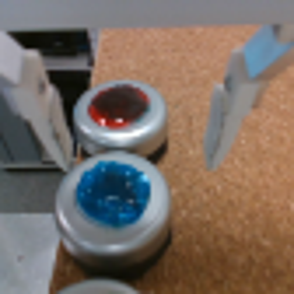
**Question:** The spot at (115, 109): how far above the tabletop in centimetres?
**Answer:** roughly 4 cm

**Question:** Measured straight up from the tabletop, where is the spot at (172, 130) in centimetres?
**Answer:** roughly 0 cm

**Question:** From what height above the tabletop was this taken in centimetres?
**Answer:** roughly 21 cm

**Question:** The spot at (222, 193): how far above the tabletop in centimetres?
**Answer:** roughly 0 cm

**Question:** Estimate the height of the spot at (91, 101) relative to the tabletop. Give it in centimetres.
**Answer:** roughly 4 cm

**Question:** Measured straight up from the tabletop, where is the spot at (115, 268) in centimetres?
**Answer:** roughly 2 cm

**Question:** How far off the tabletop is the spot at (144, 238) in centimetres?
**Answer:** roughly 3 cm

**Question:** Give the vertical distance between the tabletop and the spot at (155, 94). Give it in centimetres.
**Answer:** roughly 4 cm

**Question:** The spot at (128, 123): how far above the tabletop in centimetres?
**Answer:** roughly 4 cm

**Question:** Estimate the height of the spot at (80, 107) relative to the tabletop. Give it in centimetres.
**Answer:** roughly 4 cm

